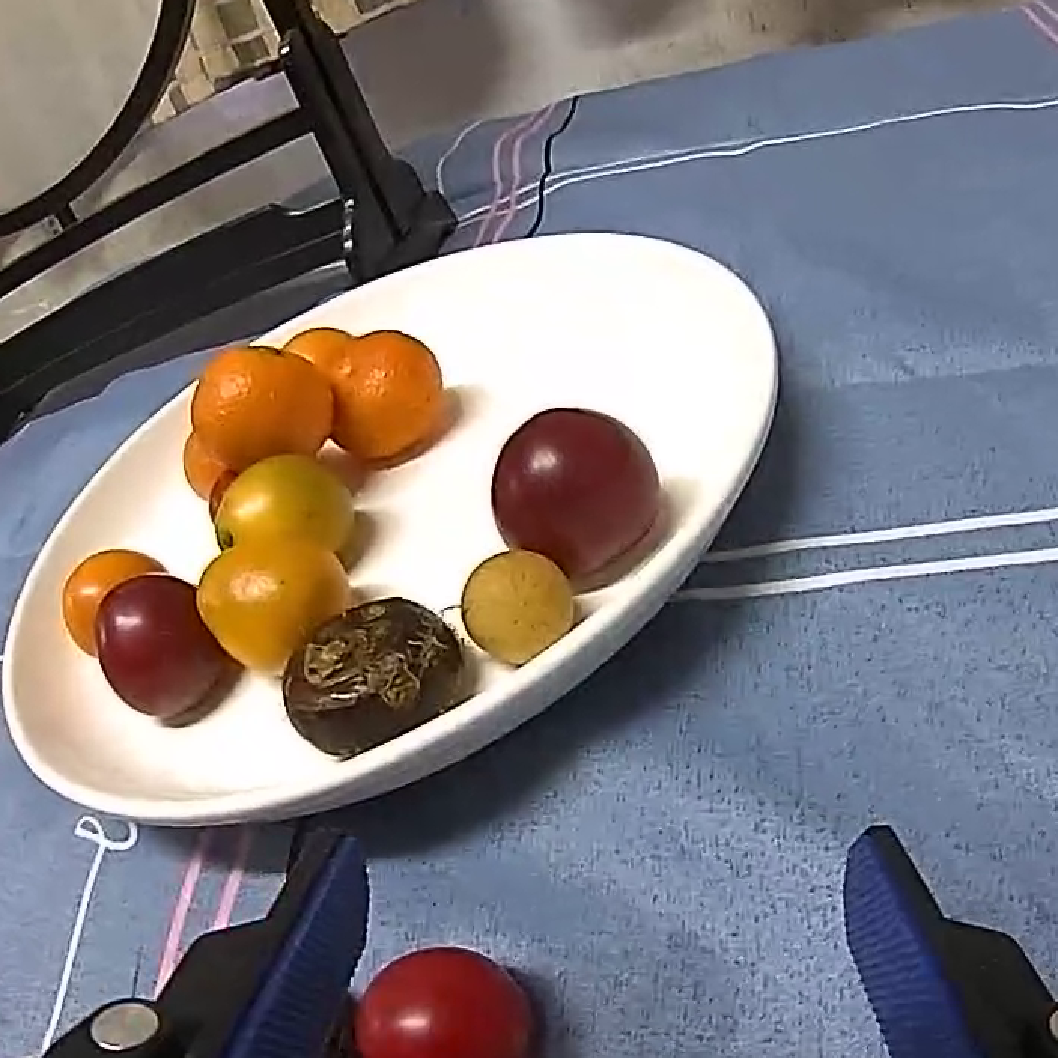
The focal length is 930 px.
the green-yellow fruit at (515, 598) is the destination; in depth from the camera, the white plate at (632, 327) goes closer
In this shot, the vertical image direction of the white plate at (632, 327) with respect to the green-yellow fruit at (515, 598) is up.
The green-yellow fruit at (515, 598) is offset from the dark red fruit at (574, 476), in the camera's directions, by 13 mm to the left, 28 mm down and 7 mm back.
